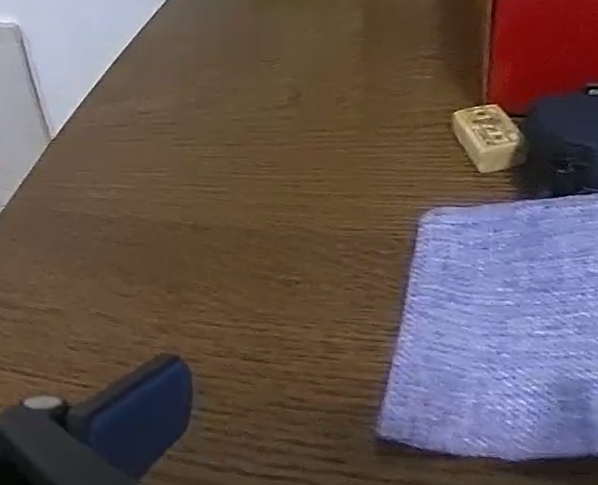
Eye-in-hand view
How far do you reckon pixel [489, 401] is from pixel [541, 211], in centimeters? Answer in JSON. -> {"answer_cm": 7.1}
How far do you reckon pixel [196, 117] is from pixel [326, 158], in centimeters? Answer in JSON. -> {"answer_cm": 7.2}
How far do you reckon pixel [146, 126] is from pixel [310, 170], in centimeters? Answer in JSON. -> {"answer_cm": 8.7}
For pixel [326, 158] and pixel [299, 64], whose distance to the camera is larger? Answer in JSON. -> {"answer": "pixel [299, 64]"}
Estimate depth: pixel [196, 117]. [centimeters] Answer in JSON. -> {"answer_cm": 31.9}
